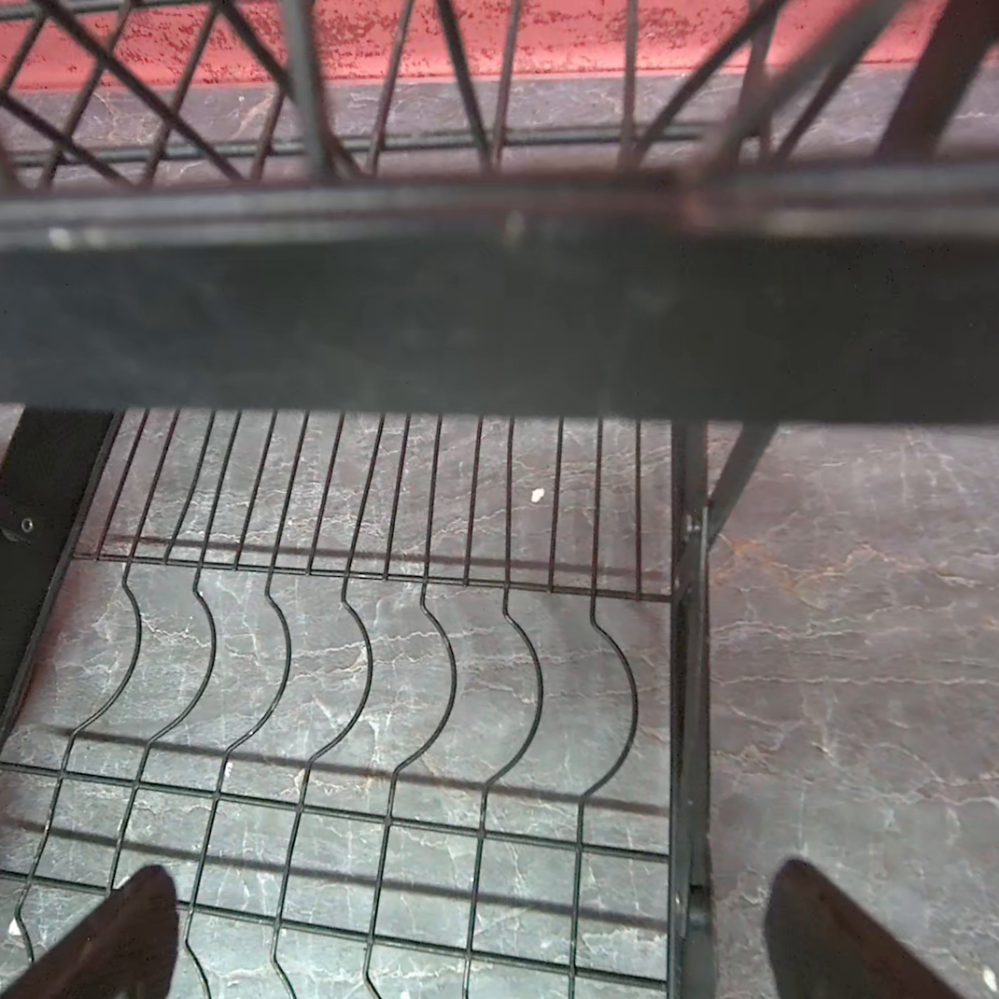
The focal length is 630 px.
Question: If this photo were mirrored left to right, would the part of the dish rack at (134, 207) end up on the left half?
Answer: no

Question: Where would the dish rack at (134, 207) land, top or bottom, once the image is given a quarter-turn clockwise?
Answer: top

